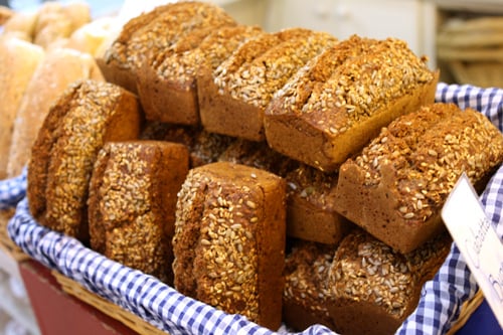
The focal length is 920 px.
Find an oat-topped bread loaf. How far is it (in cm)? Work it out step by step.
Position in the image: (346, 101)
Edge pixels: (270, 143), (421, 58)
Size in pixels = √((421 - 270)² + (143 - 58)²) = 173 px
Physical size ≈ 17.4 cm
Distance = focal length · physical size / size in pixels = 920 · 17.4 / 173 = 92.5 cm
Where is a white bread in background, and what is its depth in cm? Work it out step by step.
Position in the image: (44, 99)
Edge pixels: (7, 176), (76, 50)
Size in pixels = √((76 - 7)² + (176 - 50)²) = 144 px
Physical size ≈ 19.0 cm
Distance = focal length · physical size / size in pixels = 920 · 19.0 / 144 = 121.4 cm
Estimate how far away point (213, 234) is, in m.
0.913
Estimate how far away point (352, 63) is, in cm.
93.5
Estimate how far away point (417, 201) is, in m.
0.859
